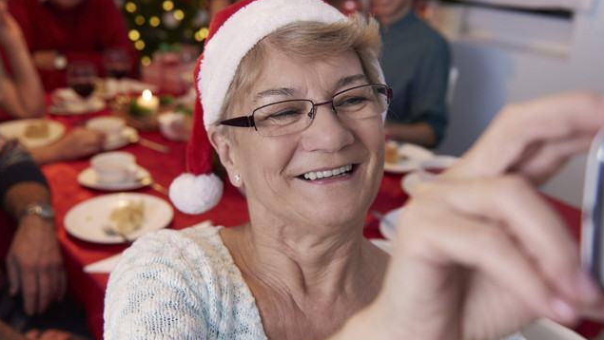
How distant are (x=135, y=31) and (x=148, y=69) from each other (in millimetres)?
1839

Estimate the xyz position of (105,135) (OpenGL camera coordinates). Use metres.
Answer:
(-0.77, 0.13, -2.22)

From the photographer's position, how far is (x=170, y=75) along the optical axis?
3133 millimetres

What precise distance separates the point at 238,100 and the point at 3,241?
4.37 feet

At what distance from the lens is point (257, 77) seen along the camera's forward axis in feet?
3.17

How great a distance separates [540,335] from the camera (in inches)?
43.6

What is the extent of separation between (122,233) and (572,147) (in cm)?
135

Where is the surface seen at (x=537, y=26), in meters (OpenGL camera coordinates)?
(1.42, 0.86, -3.36)

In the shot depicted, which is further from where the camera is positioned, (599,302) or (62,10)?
(62,10)

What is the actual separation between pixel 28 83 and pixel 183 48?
38.6 inches

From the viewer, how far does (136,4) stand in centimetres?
480

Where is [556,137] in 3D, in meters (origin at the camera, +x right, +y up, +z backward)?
(0.20, 0.03, -0.43)

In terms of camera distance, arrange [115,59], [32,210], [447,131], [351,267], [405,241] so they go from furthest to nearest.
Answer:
[447,131] > [115,59] > [32,210] > [351,267] > [405,241]

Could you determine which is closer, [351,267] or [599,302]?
[599,302]

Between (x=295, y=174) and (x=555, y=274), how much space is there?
0.60 meters

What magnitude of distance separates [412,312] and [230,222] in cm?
120

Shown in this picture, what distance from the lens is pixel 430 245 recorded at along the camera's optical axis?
43cm

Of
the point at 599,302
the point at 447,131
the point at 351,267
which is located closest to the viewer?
the point at 599,302

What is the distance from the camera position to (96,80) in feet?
9.43

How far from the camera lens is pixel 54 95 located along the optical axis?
3118 millimetres

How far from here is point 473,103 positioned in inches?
143

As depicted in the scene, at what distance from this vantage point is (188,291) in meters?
0.83

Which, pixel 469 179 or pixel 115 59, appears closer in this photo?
pixel 469 179
